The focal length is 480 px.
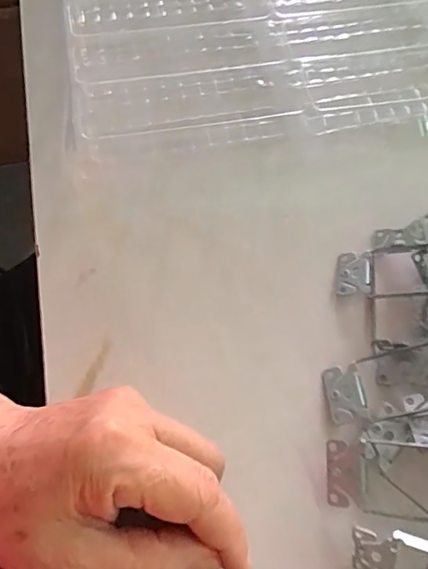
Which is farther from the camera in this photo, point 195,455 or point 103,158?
point 103,158

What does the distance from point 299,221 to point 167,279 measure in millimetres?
102

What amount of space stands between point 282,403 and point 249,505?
0.056 metres

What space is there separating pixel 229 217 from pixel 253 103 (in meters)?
0.111

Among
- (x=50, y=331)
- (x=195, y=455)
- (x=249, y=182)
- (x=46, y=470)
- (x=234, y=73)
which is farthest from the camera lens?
(x=234, y=73)

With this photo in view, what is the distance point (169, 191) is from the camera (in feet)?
1.124

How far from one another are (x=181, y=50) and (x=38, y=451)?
12.96 inches

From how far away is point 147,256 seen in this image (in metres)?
0.327

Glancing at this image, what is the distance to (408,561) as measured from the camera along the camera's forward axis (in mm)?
260

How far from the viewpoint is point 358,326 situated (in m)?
0.305

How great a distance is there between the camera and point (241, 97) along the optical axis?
0.384 m

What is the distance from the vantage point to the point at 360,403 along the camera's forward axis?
280 millimetres

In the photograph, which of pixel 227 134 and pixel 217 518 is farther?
pixel 227 134

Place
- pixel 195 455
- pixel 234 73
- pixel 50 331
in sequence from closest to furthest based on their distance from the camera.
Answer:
pixel 195 455 → pixel 50 331 → pixel 234 73

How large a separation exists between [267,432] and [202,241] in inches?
5.12

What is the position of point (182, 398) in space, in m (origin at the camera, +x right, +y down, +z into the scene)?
(-0.018, 0.065, 0.290)

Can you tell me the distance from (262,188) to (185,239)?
2.72 inches

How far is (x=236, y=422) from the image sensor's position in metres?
0.287

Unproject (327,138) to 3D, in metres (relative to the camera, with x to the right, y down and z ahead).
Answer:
(0.089, -0.114, 0.364)

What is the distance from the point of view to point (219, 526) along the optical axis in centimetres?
21.9

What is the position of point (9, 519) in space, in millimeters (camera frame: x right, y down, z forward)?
(-82, 94, 207)

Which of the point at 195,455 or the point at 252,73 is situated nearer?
the point at 195,455

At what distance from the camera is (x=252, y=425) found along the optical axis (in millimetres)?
286
